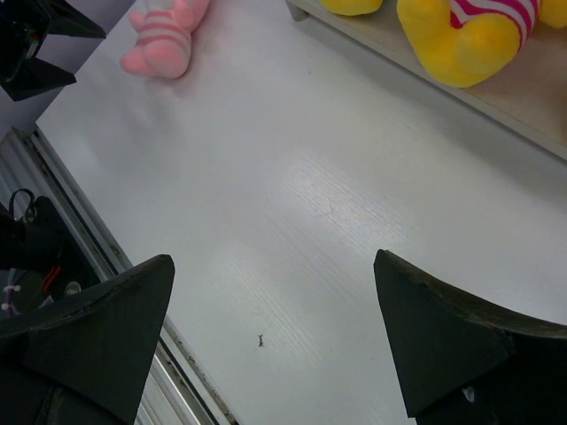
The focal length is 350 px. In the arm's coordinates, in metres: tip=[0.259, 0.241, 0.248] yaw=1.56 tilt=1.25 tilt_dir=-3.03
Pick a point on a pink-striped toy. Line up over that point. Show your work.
Pink-striped toy: pixel (160, 53)
Where the gripper would land: (359, 306)
Error right in the picture ≈ -0.215 m
Error up in the picture ≈ 0.319 m
Picture right, in the arm's axes = (cos(yaw), sin(yaw)) = (cos(1.56), sin(1.56)) = (0.011, 1.000)
Picture up, in the arm's axes = (-sin(yaw), cos(yaw)) = (-1.000, 0.011)
Move = error right * picture right + error up * picture up = -0.215 * (0.011, 1.000) + 0.319 * (-1.000, 0.011) = (-0.321, -0.211) m
Target = tip + move = (0.259, 0.241) + (-0.321, -0.211) = (-0.062, 0.030) m
Distance to move = sqrt((-0.321)^2 + (-0.211)^2) = 0.384 m
Lined up before moving (within 0.02 m)? 0.384 >= 0.02, so no
